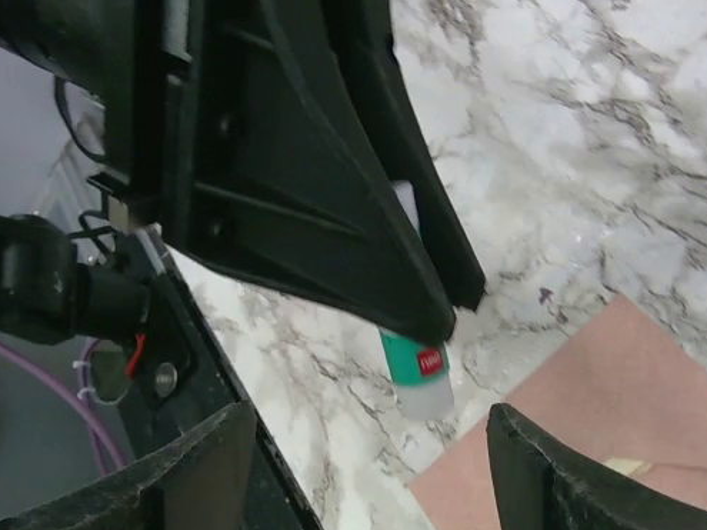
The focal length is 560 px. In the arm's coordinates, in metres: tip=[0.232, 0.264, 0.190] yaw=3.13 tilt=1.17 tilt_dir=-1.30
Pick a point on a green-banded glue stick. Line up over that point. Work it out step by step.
Green-banded glue stick: pixel (414, 372)
Where the gripper would land: (433, 425)
Gap right in the image ≈ 0.001 m
Gap up in the image ≈ 0.016 m
Image right, in the arm's axes = (cos(yaw), sin(yaw)) = (cos(3.13), sin(3.13)) = (-1.000, 0.012)
Image up, in the arm's axes = (-sin(yaw), cos(yaw)) = (-0.012, -1.000)
Move = gap right × image right + gap up × image up = 0.001 × (-1.000, 0.012) + 0.016 × (-0.012, -1.000) = (-0.001, -0.016) m
Goal = tip + move = (0.232, 0.264) + (-0.001, -0.016) = (0.231, 0.248) m
Distance to move = √((-0.001)² + (-0.016)²) = 0.016 m
Lined up to begin with (within 0.02 m)? 0.016 < 0.02, so yes
